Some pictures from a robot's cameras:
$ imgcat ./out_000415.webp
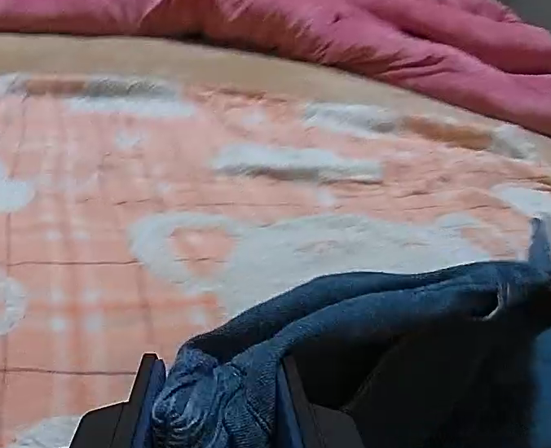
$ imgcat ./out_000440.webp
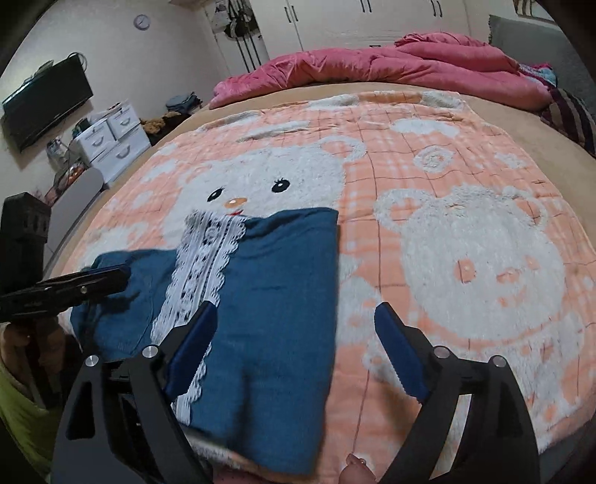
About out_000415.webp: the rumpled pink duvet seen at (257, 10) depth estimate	94.9 centimeters
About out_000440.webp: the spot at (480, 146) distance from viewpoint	27.0 centimeters
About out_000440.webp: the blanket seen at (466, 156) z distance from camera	25.7 centimeters
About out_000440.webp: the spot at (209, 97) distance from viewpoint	251.8 centimeters
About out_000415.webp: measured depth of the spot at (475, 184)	59.4 centimeters
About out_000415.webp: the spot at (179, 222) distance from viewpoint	37.4 centimeters
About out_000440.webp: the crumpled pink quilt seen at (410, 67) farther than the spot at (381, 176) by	31.0 centimeters
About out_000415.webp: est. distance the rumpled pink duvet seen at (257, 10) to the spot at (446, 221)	65.7 centimeters
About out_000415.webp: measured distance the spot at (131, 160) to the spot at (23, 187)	11.0 centimeters
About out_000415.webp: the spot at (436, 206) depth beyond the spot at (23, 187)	15.3 centimeters
